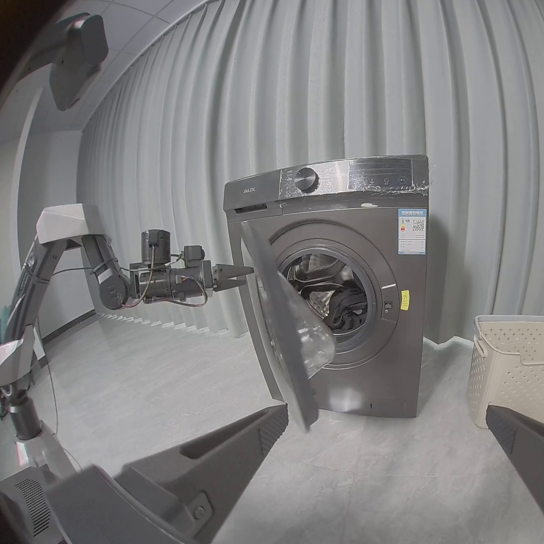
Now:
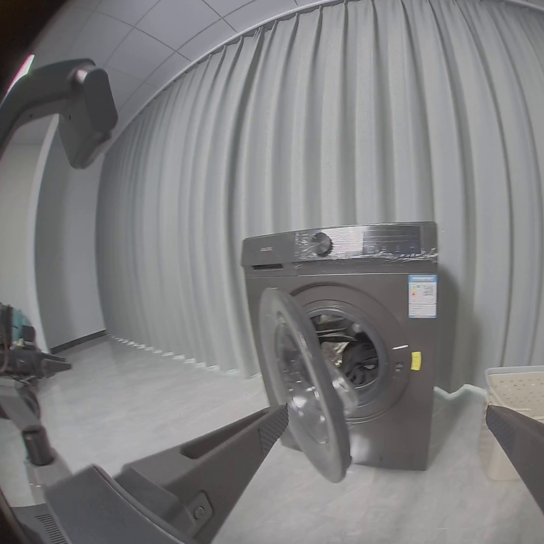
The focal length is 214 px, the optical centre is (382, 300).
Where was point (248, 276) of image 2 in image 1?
[230, 222]
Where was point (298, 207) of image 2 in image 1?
[283, 156]
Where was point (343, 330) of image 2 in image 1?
[331, 277]
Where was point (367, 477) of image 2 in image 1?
[357, 425]
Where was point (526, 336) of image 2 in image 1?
[516, 290]
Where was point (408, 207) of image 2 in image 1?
[399, 152]
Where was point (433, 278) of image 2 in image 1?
[423, 213]
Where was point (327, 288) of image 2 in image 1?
[313, 226]
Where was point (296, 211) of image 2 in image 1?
[281, 159]
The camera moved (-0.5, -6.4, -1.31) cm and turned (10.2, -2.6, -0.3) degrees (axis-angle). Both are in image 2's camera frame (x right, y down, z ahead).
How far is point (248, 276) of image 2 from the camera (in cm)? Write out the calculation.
Match in image 1: (230, 222)
Lens distortion: too large to triangulate
Depth ≈ 60.8 cm
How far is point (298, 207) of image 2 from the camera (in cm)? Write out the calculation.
Match in image 1: (283, 156)
Lens distortion: too large to triangulate
Depth ≈ 106.1 cm
